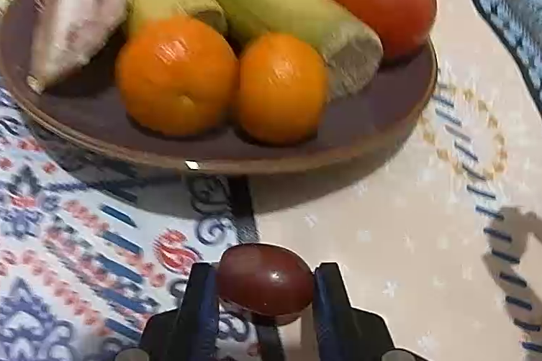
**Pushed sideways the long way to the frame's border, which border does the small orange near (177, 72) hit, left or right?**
right

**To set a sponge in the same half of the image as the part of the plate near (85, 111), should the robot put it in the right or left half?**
left

